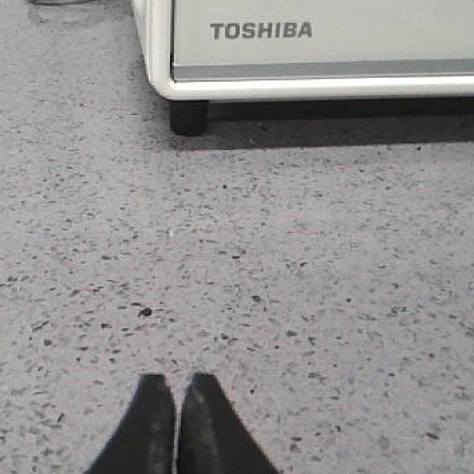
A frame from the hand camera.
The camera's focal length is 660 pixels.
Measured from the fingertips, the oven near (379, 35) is 20 cm away.
